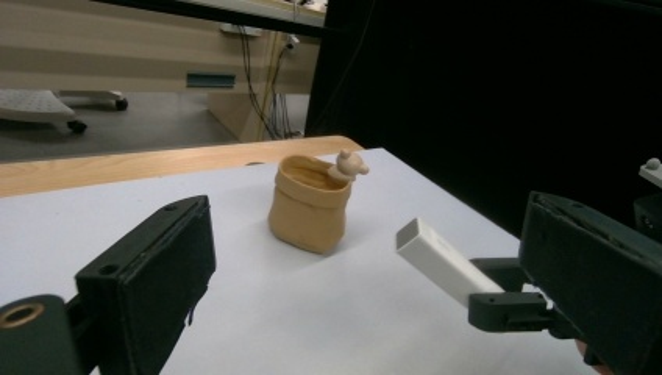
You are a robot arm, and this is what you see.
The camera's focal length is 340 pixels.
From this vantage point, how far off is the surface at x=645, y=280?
0.059 m
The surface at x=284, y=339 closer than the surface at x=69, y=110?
Yes
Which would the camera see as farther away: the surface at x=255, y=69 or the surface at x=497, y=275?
The surface at x=255, y=69
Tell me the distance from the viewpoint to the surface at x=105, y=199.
0.343 m
